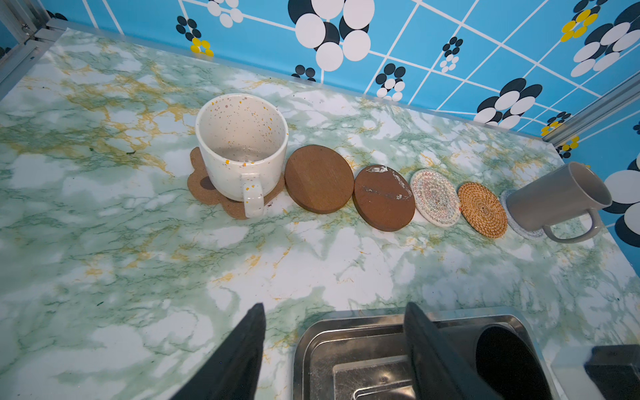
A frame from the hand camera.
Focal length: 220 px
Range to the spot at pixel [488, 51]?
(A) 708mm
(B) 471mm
(B)
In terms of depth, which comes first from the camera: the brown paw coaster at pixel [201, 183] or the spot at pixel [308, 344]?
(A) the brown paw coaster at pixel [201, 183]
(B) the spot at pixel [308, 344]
(B)
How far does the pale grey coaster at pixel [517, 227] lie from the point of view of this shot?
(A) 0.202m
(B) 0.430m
(B)
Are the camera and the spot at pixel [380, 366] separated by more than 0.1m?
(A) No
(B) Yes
(B)
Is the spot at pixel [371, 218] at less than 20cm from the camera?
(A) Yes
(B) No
(B)
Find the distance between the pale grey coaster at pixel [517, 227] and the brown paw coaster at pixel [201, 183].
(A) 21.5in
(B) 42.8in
(A)
